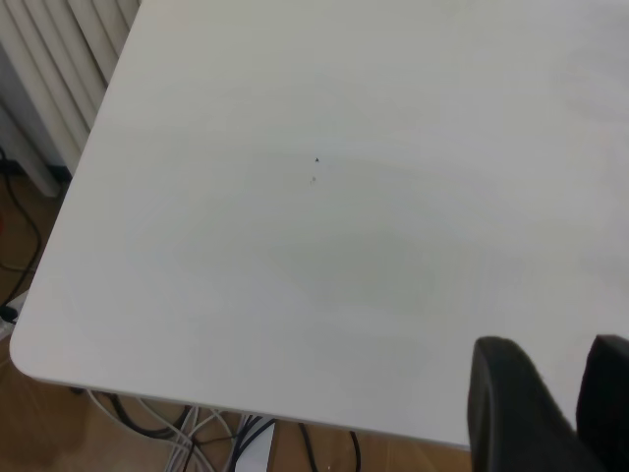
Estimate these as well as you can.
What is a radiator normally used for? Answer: Heating a room
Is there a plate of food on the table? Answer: No, there is no plate of food on the table.
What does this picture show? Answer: A nearly bare white tabletop seen from above, with cables on a brown floor beneath it, a white ribbed radiator at the upper left and dark gripper fingers at the lower right.
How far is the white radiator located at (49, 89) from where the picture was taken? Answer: 92.5 centimeters
